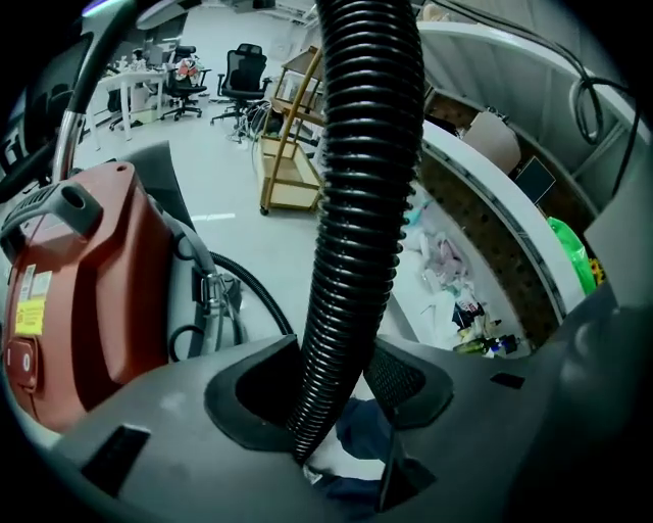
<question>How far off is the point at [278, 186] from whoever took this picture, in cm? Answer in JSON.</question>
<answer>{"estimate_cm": 63.0}</answer>
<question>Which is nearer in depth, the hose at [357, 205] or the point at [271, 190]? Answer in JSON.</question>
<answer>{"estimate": "hose at [357, 205]"}</answer>
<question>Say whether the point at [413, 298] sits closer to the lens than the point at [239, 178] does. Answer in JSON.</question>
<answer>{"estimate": true}</answer>
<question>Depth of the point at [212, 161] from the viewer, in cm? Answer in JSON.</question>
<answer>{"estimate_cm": 81.9}</answer>
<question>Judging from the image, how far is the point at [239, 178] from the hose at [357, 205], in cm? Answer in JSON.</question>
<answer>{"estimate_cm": 105.2}</answer>
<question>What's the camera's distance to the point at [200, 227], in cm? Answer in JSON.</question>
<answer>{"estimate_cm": 53.6}</answer>
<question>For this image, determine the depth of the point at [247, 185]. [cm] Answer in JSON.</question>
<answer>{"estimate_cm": 78.4}</answer>
